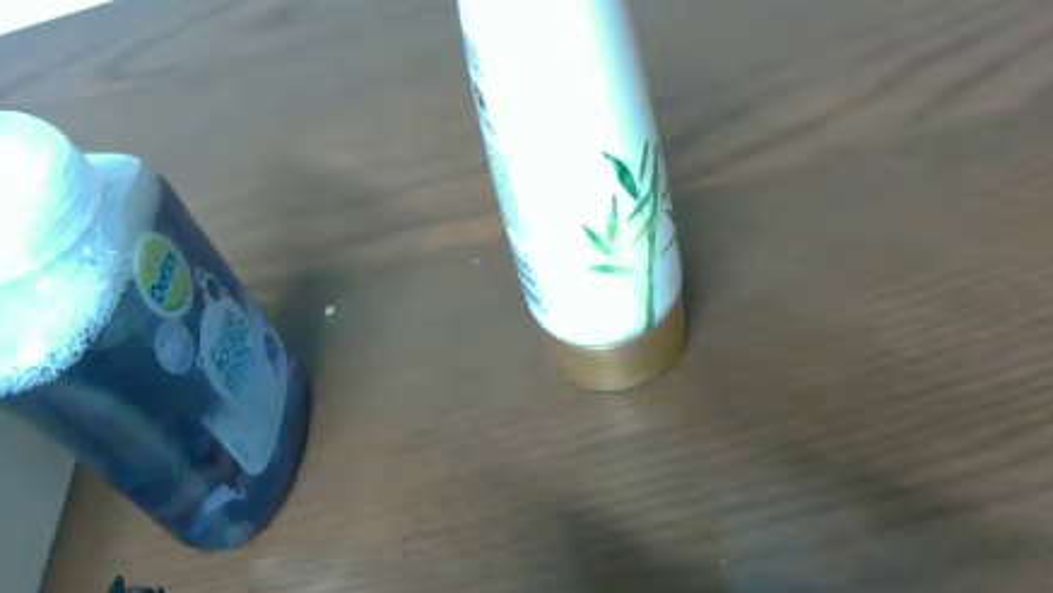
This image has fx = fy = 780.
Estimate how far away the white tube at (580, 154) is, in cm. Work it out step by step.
Actual size ≈ 4.3 cm
Edge pixels: (491, 177), (660, 135)
Size in the image = √((660 - 491)² + (177 - 135)²) = 174 px
Distance from the camera = focal length · actual size / size in the image = 780 · 4.3 / 174 = 19.3 cm
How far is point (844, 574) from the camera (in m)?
0.203
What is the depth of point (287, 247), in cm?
33.4
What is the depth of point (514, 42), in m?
0.165
